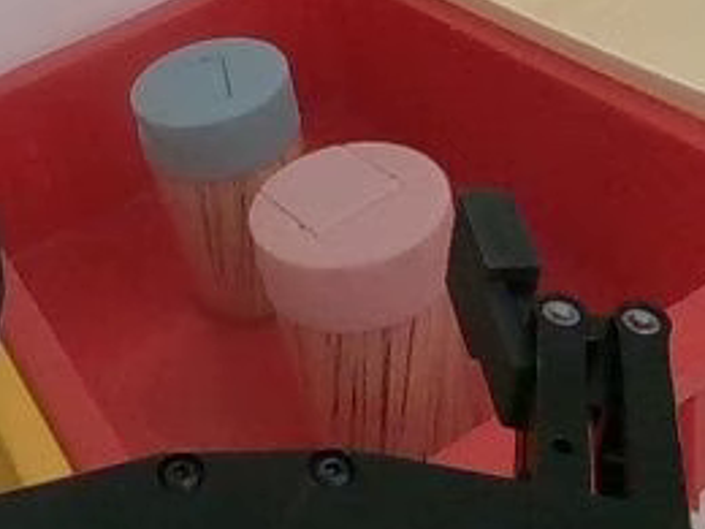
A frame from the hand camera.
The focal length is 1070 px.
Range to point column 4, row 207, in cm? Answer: 39.0 centimetres, roughly.
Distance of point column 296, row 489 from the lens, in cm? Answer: I'd estimate 11.3 centimetres.
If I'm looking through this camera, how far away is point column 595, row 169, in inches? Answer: 12.5 inches from the camera.
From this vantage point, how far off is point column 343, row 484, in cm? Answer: The camera is 11.5 centimetres from point column 343, row 484.
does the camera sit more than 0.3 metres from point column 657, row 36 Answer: yes
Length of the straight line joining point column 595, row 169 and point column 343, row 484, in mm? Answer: About 220 millimetres, straight-line.
